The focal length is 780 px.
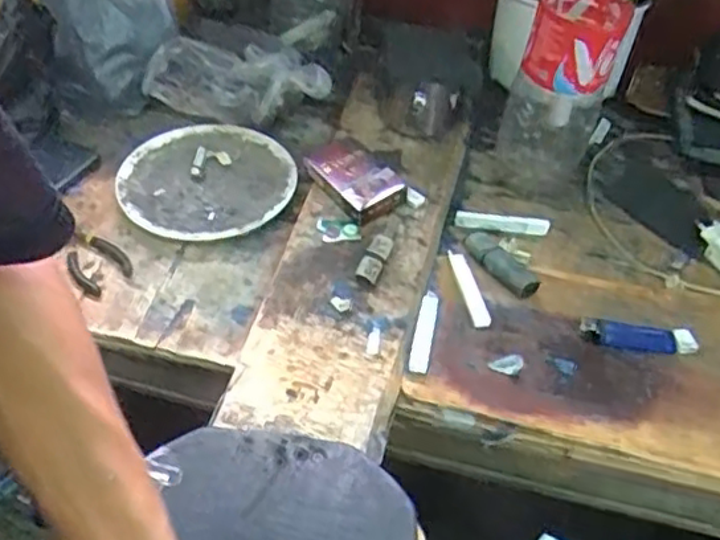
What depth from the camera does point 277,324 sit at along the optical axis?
63.7cm

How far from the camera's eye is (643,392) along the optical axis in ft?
2.112

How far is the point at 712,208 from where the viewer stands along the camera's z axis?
2.680ft

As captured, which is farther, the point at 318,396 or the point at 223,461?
the point at 318,396

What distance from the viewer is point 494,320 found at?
0.677m

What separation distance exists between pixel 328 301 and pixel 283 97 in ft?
0.864

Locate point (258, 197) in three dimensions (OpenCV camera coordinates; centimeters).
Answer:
(-9.8, -6.9, 74.7)

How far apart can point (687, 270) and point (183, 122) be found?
1.731 ft

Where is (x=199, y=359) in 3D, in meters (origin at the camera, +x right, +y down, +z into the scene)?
(-0.131, 0.073, 0.629)

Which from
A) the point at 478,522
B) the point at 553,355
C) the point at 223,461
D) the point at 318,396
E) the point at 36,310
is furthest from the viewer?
the point at 478,522

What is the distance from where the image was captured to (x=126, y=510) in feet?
1.298

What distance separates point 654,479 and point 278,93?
0.507 metres

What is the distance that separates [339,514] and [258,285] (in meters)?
0.239

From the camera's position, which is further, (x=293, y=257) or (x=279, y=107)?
(x=279, y=107)

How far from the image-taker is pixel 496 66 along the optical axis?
0.905m

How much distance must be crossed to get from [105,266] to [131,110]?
9.11 inches

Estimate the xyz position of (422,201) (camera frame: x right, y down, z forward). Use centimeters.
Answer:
(6.0, -6.5, 74.5)

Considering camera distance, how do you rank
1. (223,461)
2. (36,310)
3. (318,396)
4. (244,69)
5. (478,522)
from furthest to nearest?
(478,522) > (244,69) > (318,396) > (223,461) > (36,310)

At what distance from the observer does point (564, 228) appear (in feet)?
2.518

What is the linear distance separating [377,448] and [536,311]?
0.206m

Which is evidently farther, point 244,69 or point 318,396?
point 244,69

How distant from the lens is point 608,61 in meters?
0.690

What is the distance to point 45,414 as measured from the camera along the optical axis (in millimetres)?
398
